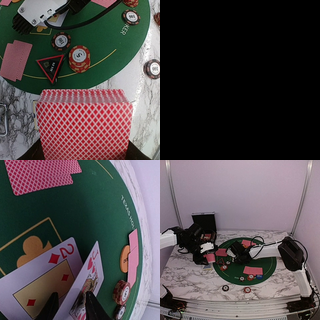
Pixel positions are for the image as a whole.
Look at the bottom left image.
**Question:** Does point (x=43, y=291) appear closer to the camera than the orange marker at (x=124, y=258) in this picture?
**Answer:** Yes.

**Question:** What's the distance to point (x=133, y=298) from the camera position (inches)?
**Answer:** About 9.9 in.

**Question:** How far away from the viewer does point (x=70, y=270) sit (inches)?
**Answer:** About 4.2 in.

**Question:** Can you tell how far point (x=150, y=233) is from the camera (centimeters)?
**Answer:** About 37.7 cm.

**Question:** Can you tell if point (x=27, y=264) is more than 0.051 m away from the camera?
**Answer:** Yes.

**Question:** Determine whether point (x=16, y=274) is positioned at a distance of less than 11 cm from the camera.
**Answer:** Yes.

